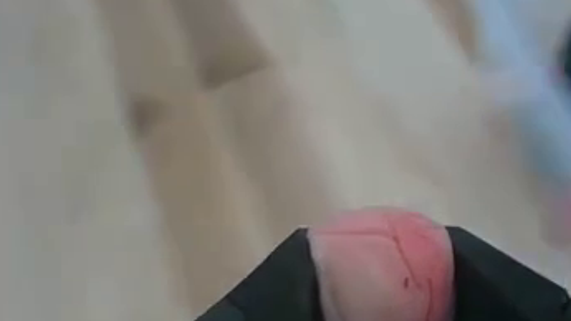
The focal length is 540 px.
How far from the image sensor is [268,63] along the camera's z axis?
29.7 centimetres

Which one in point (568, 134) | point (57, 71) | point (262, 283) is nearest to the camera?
point (262, 283)

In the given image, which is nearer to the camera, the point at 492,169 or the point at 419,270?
the point at 419,270

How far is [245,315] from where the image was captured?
70mm

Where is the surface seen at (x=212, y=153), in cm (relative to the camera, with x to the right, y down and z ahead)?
(-3.6, -0.4, 28.0)

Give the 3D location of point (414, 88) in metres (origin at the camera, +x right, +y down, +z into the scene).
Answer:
(0.067, -0.037, 0.274)

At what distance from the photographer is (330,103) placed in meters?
0.28

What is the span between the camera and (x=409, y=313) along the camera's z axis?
89mm

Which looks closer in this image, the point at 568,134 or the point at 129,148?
the point at 568,134

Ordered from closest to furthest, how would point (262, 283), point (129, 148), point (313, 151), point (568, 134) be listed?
point (262, 283) → point (568, 134) → point (313, 151) → point (129, 148)

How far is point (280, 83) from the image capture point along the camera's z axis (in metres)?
0.29

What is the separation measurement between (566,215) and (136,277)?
0.653 feet

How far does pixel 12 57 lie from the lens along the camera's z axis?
0.34m

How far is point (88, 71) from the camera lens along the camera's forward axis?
31.9cm

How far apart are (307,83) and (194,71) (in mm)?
65

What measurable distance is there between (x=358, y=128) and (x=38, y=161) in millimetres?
171

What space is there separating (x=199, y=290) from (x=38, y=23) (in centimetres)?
20.4

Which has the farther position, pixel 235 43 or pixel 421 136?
pixel 235 43

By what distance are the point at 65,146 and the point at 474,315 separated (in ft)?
0.86

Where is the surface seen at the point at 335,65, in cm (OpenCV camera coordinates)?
(2.7, -5.1, 28.9)

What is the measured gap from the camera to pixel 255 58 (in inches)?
11.81

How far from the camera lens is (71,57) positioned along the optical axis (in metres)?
0.33

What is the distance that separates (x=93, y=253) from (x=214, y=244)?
0.06 metres
